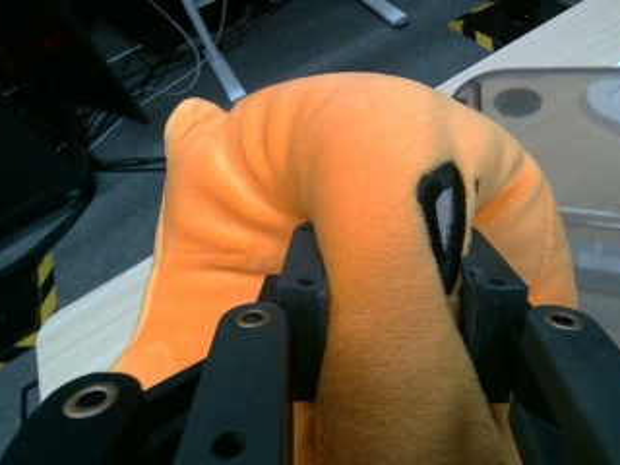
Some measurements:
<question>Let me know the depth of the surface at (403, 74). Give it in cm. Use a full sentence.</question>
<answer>The depth of the surface at (403, 74) is 154.6 centimetres.</answer>
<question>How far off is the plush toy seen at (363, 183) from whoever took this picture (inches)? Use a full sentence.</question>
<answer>Measured from the camera, the plush toy seen at (363, 183) is 3.4 inches away.</answer>
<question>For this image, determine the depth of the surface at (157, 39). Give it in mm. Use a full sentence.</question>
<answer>In this image, the depth of the surface at (157, 39) is roughly 1983 millimetres.</answer>
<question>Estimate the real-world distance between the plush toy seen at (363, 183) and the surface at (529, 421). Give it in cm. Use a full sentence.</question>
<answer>Going straight from the plush toy seen at (363, 183) to the surface at (529, 421) covers 5.3 centimetres.</answer>
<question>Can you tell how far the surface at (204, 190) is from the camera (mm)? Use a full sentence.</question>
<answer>The surface at (204, 190) has a depth from the camera of 140 millimetres.</answer>
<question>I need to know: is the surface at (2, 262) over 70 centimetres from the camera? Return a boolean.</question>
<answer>true</answer>
